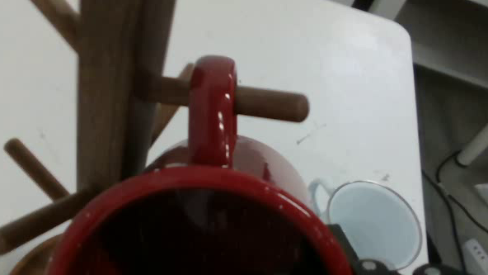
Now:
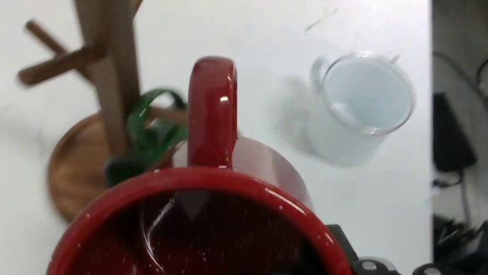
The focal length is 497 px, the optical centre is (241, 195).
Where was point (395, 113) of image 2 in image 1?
[401, 244]
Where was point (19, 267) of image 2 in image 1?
out of view
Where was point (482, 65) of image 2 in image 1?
[441, 165]
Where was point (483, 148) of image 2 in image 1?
[446, 247]
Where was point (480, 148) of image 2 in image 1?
[444, 247]
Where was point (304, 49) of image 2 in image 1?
[296, 162]
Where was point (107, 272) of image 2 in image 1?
moved
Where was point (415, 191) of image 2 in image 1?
out of view
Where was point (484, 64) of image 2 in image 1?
[443, 164]
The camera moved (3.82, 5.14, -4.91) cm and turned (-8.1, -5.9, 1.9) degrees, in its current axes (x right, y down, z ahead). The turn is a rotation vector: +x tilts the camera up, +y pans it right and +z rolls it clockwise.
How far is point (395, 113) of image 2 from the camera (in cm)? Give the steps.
Match in image 1: (401, 244)
Lens distortion: small
Corrected for the turn = (401, 244) rotated by (8.1, 5.9, -1.9) degrees = (459, 168)
Disparity in x = 459 - 395 = 64 px
Pixels from centre = 459 - 241 = 218 px
Depth = (focal length * move right - pixels from centre * move ahead) / disparity = (497 * 3.82 - 218 * (-4.91)) / 64 = (1898.54 - (-1070.38)) / 64 = 2968.92 / 64 = 46.4 cm
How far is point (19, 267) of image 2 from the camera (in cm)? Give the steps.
Match in image 1: out of view, so can't triangulate
Depth ~ 40.9 cm
